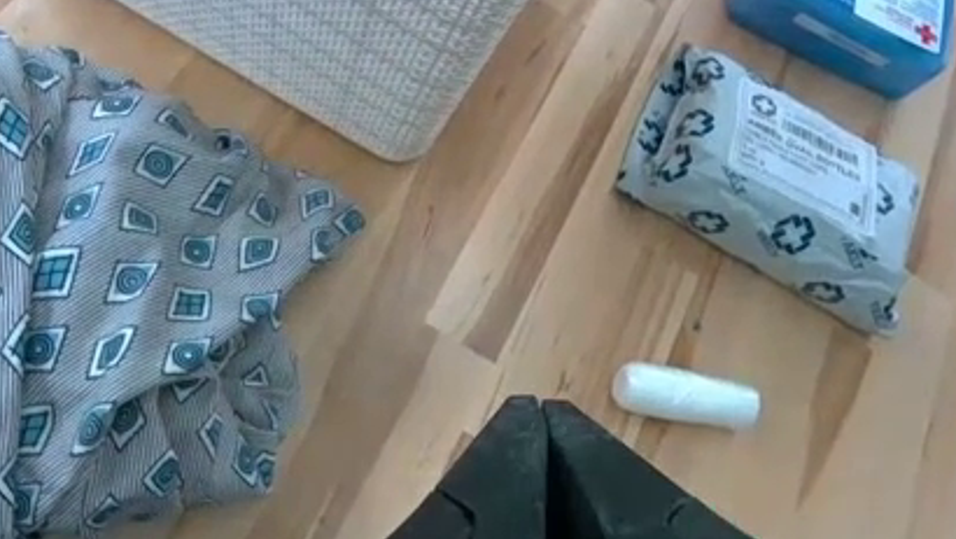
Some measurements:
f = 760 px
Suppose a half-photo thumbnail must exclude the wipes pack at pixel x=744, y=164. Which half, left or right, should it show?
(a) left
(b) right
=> a
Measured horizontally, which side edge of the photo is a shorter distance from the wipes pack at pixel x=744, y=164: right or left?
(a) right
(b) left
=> a
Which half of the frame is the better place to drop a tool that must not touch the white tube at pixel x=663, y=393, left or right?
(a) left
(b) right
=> a
